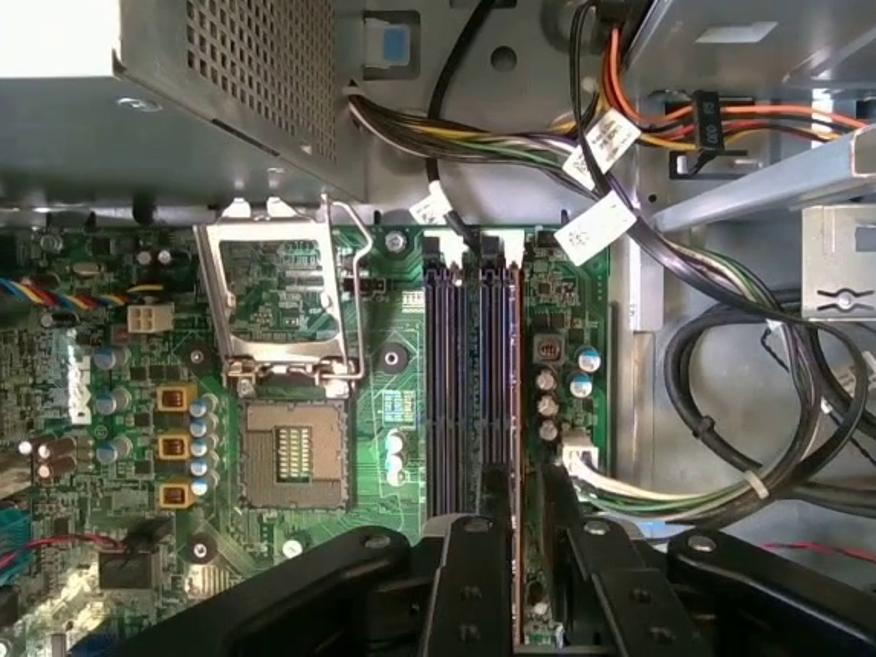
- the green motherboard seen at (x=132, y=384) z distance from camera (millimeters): 231
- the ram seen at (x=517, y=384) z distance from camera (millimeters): 212
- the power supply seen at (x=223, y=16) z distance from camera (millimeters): 116
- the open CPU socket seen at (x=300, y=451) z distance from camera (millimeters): 229
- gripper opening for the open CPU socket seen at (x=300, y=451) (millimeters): 39
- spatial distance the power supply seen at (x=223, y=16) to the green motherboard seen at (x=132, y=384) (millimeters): 168
